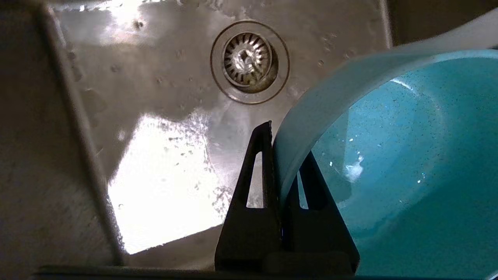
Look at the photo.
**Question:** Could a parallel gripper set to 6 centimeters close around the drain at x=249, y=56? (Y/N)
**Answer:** N

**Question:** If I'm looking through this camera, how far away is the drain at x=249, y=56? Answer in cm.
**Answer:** 36.1

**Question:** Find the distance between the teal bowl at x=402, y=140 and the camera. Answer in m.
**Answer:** 0.140

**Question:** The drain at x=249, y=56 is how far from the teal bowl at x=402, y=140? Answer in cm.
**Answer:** 26.7

